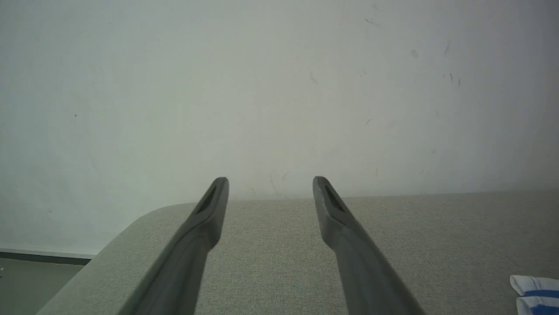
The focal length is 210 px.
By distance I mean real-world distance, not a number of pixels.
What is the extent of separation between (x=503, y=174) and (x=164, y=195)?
2.969 ft

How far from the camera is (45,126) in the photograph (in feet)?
1.984

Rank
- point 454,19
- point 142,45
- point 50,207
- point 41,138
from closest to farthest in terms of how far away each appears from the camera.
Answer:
point 454,19, point 142,45, point 41,138, point 50,207

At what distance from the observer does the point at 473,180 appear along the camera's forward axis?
1.675 ft

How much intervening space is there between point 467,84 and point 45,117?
1079 millimetres

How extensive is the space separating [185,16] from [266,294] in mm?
525

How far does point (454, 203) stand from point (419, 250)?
0.149 meters

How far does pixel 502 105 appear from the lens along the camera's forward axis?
436 millimetres

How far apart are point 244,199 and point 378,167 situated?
1.216 feet

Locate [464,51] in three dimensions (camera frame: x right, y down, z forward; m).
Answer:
(0.365, -0.197, 0.406)

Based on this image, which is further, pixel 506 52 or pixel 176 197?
pixel 176 197

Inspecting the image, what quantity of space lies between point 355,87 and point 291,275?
38.2 cm

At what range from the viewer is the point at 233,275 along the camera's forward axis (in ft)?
0.900

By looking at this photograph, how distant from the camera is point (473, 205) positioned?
33.5cm

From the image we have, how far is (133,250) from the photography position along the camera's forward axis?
35.2 cm

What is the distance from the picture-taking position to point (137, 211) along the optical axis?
69.1 cm

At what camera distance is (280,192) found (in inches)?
23.52

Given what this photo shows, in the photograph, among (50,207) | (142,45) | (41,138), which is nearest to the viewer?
(142,45)

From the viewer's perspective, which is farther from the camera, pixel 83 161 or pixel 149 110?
pixel 83 161

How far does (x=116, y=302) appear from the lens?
257 millimetres

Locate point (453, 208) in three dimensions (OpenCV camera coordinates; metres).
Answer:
(0.281, 0.091, 0.338)

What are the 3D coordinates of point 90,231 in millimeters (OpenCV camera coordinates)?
(-692, 290, 765)

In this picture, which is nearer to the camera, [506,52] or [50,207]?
[506,52]
